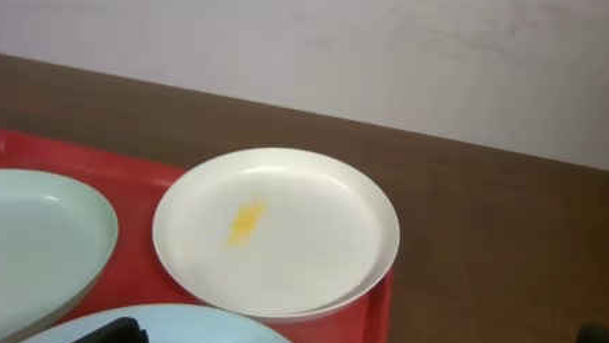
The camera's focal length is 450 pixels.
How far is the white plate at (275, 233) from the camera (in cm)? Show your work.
True span ≈ 18.4 cm
Edges: (162, 199), (390, 266)
Span in the image = sqrt((390 - 162)^2 + (266 - 199)^2) = 238 px
Depth = focal length * true span / span in the image = 450 * 18.4 / 238 = 34.8 cm
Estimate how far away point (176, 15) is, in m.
0.58
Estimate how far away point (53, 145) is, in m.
0.41
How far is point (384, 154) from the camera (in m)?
0.55
